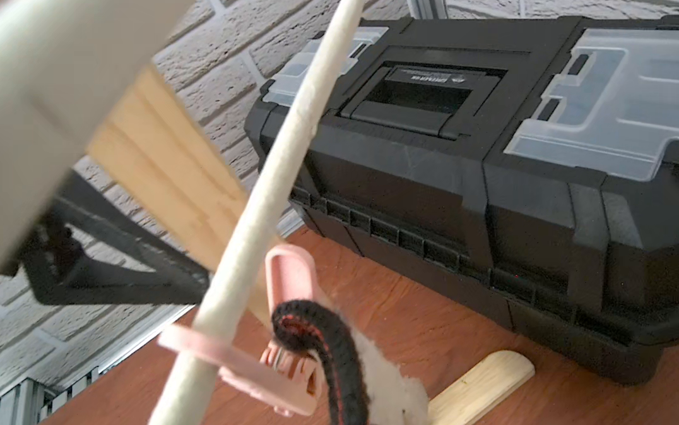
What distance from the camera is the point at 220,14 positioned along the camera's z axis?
499 mm

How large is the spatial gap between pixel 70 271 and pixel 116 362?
0.509 metres

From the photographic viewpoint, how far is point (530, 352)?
355 mm

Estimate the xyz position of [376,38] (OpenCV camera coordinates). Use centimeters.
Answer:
(3.8, -16.7, 43.8)

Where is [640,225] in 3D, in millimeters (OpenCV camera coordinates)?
(155, 6, 212)

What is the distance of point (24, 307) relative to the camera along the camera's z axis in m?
0.547

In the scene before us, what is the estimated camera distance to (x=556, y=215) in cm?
23.9

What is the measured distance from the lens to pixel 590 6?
39.2cm

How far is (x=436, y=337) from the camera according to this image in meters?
0.400

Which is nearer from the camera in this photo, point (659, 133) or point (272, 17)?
point (659, 133)

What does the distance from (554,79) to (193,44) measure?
394 millimetres

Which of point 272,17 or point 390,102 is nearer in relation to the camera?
point 390,102

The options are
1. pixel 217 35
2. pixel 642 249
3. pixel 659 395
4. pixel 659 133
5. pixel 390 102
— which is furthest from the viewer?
pixel 217 35

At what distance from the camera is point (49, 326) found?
573 millimetres

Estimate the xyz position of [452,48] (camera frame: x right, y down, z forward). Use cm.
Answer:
(10.1, -13.6, 37.3)

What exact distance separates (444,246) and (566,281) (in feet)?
0.294

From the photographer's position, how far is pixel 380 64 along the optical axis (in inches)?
15.91

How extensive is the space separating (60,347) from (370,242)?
1.513 ft

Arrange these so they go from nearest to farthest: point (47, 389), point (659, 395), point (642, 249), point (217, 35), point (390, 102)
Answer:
point (642, 249), point (659, 395), point (390, 102), point (217, 35), point (47, 389)

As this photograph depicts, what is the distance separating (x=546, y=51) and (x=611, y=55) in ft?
0.148

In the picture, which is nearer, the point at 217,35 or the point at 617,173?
the point at 617,173

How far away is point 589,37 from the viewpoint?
1.005 ft

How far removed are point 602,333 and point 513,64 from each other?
19.0 centimetres
